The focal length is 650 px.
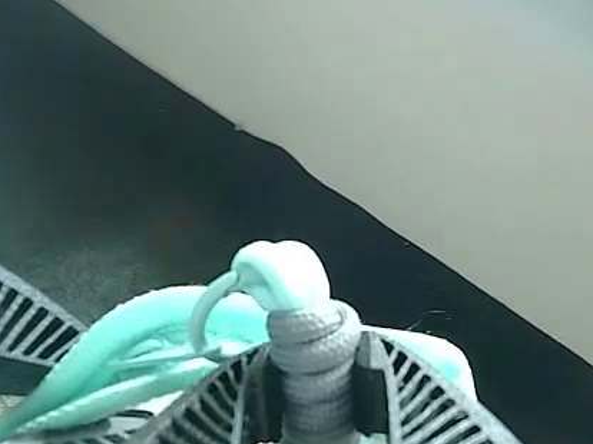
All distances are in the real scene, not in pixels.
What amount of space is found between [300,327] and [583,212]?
33.6cm

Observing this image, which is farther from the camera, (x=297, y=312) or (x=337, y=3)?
(x=337, y=3)

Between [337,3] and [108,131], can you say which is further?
[108,131]

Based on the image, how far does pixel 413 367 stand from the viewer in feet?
0.377

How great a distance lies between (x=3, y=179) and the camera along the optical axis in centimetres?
52.9

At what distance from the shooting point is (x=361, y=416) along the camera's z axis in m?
0.120

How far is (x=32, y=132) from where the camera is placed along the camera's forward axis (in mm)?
584

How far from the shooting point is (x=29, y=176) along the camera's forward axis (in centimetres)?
53.8

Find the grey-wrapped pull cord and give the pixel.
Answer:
(312, 408)

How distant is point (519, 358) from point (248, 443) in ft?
1.485

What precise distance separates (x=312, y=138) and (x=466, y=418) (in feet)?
1.333

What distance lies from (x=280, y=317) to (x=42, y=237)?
0.414m

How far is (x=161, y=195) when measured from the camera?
1.824ft

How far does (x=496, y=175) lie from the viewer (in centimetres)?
41.9

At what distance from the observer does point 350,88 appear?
1.485ft

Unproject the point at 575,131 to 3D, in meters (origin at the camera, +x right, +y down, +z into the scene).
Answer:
(0.165, -0.054, 0.377)

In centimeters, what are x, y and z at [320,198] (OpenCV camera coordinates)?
(2.1, -2.1, 58.6)

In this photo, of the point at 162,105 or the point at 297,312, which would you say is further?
the point at 162,105
